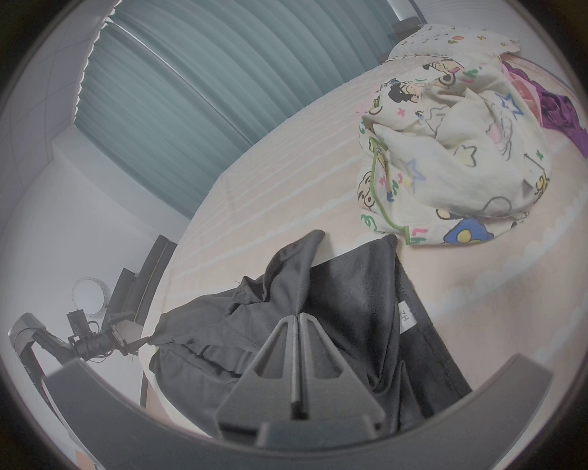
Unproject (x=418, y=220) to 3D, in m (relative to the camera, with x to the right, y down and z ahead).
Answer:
(0.089, -0.011, 0.095)

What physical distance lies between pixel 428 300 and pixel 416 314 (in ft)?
0.051

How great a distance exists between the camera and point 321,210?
223 mm

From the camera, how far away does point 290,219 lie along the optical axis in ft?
0.843

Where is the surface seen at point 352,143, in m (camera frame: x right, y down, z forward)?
(0.114, -0.176, 0.266)

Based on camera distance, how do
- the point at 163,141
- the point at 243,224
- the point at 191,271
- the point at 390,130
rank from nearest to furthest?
the point at 390,130 → the point at 243,224 → the point at 191,271 → the point at 163,141

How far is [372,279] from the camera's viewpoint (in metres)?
0.118

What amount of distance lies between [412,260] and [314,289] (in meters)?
0.095

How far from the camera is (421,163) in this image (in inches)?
3.45

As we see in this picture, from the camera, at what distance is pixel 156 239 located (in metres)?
1.728

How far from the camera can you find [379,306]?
0.104m

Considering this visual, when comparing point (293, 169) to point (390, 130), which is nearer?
point (390, 130)

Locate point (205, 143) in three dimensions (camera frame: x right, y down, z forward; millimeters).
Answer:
(-924, -968, 1384)

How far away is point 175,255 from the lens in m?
0.732

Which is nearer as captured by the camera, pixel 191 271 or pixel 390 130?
pixel 390 130

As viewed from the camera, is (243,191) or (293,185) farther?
(243,191)

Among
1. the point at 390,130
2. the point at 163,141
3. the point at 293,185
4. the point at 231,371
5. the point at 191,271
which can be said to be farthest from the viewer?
the point at 163,141

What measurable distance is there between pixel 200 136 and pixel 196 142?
0.299 feet

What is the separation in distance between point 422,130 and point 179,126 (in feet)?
6.555

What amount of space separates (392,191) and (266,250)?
0.637 feet

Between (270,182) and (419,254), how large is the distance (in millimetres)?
359

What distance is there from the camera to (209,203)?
0.806 metres

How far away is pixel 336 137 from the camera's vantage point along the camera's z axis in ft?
1.049
